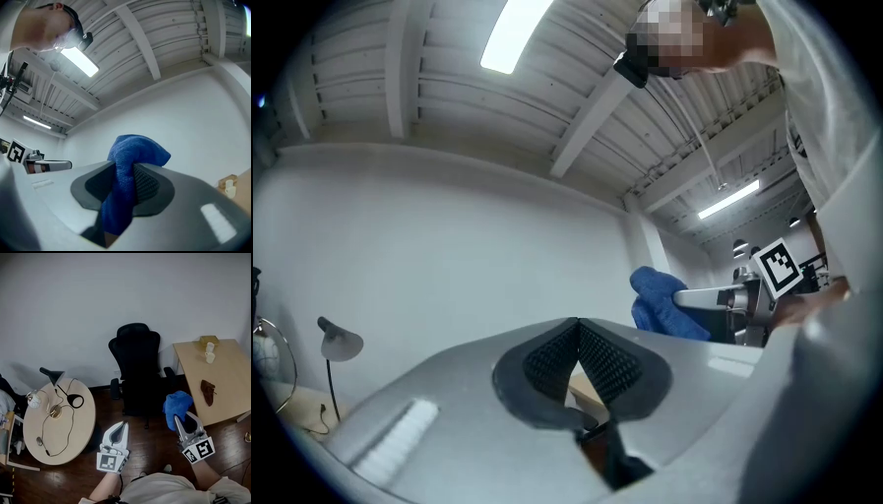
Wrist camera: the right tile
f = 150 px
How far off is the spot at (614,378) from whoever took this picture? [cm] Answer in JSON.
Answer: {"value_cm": 6.7}
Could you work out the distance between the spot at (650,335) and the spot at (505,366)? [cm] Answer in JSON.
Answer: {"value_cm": 7.9}
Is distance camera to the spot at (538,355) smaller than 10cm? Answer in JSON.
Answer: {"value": true}
